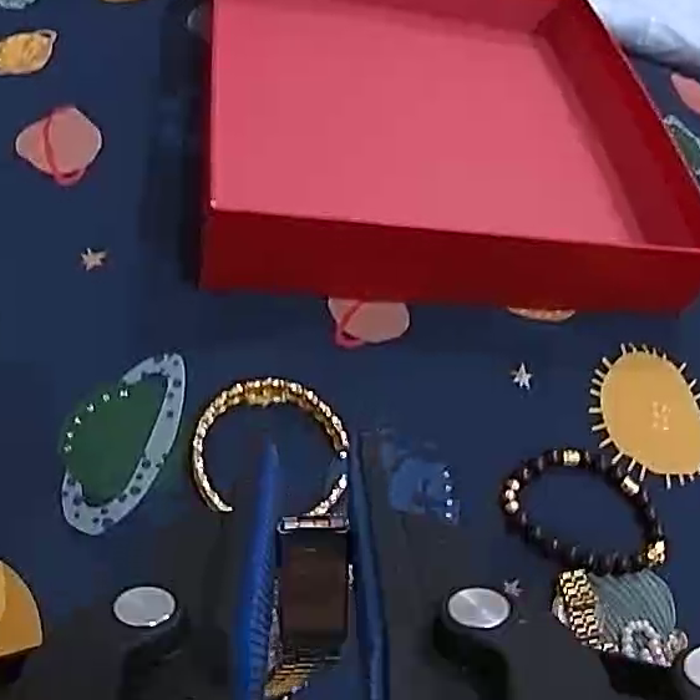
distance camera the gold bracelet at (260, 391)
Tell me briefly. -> 28.8 centimetres, roughly.
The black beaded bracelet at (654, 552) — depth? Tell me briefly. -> About 27.3 centimetres.
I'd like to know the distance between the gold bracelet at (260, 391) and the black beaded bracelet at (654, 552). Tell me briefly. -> About 17.3 centimetres.
